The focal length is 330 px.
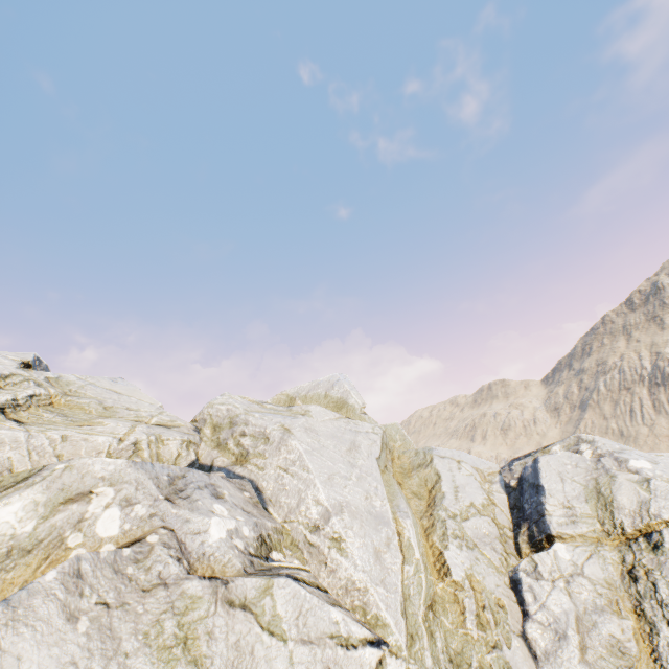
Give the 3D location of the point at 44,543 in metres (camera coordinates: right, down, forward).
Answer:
(-5.78, 4.15, 6.66)

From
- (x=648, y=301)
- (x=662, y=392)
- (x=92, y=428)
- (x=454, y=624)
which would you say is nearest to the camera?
(x=454, y=624)

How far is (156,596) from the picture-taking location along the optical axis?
6.24m

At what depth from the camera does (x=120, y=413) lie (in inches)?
490

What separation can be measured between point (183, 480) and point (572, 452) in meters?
13.1

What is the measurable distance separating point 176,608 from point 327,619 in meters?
2.87

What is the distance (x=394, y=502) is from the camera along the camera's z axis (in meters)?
10.4

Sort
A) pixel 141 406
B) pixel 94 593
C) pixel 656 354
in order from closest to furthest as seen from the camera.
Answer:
pixel 94 593 → pixel 141 406 → pixel 656 354

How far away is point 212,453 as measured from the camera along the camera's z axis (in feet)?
37.4

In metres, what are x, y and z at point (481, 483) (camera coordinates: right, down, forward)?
(5.65, 5.73, 12.87)

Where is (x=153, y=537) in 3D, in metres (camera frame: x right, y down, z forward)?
(-3.80, 4.26, 7.00)

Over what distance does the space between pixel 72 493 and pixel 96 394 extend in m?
7.11

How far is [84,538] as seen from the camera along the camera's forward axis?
683cm

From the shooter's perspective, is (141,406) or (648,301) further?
(648,301)

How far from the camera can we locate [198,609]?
6223mm

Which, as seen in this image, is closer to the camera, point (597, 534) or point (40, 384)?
point (597, 534)

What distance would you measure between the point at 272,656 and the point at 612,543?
910 cm

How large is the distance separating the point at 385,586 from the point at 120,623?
5.10 metres

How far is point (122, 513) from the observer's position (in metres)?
7.34

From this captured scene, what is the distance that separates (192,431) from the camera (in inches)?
488

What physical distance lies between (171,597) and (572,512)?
10.7 metres

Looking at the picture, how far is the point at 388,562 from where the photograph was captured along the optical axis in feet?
26.1
